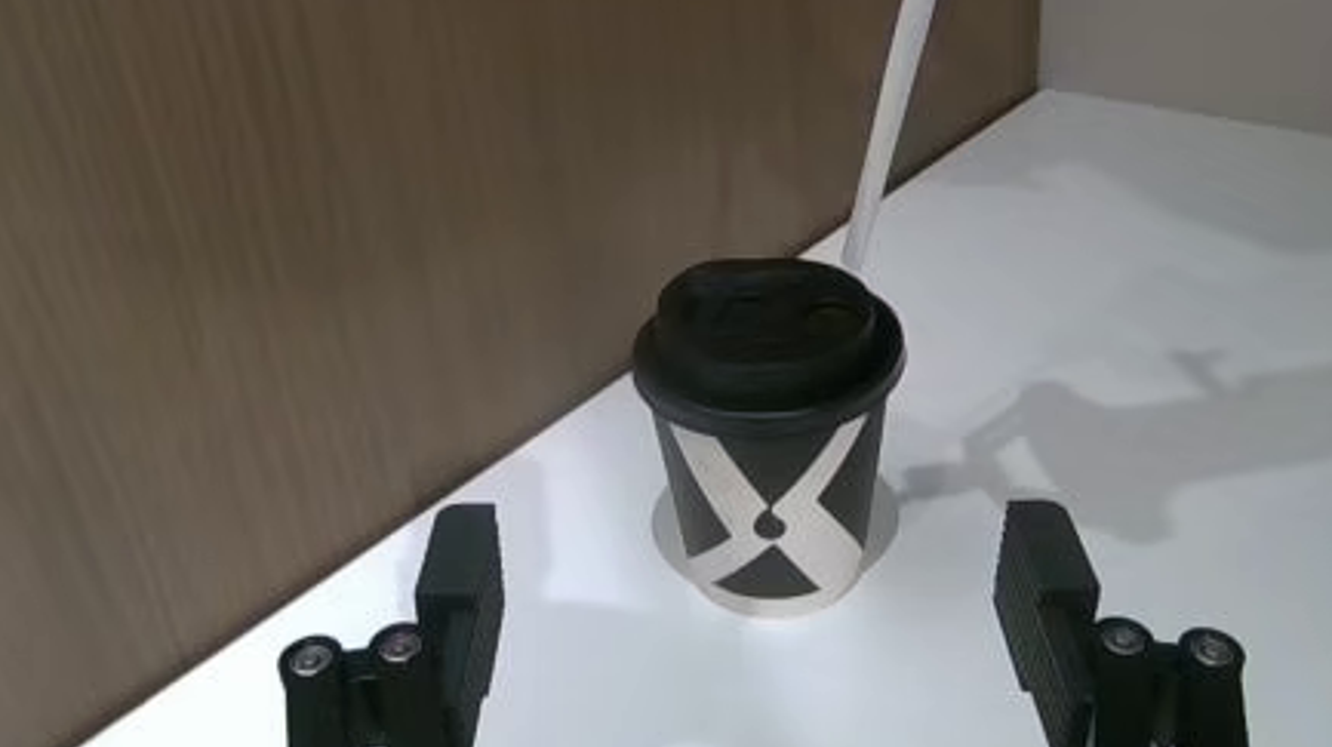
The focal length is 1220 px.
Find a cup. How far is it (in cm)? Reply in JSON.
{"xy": [773, 444], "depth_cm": 37.3}
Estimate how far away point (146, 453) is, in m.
0.39
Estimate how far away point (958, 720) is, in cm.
37.8
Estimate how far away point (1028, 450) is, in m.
0.50
